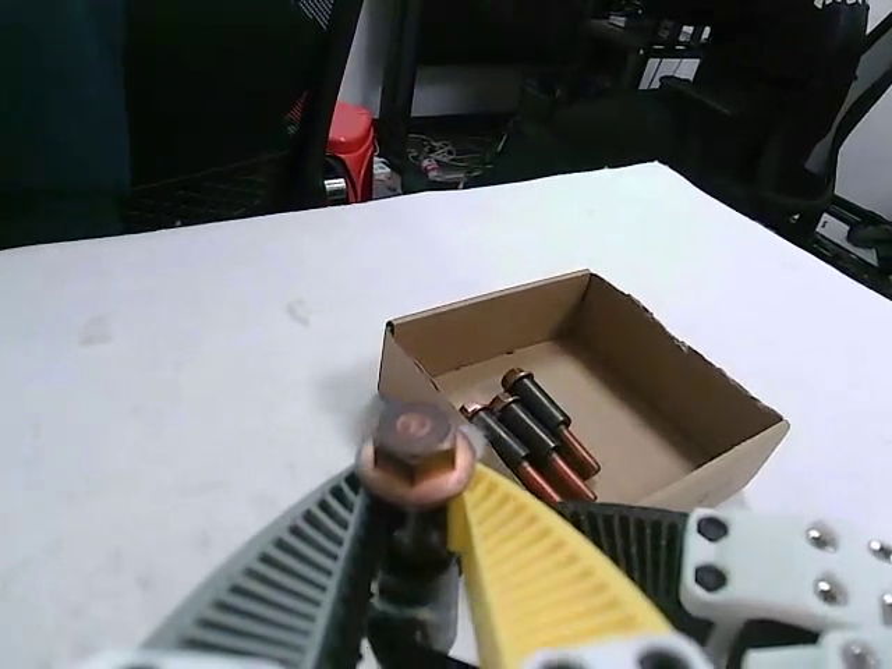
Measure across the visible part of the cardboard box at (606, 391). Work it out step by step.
Real size ≈ 18.7 cm
Endpoints: (435, 308), (759, 466)
Apparent size = √((759 − 435)² + (466 − 308)²) = 360 px
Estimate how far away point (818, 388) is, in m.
0.430
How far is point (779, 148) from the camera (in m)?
1.437
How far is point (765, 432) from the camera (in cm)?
30.7
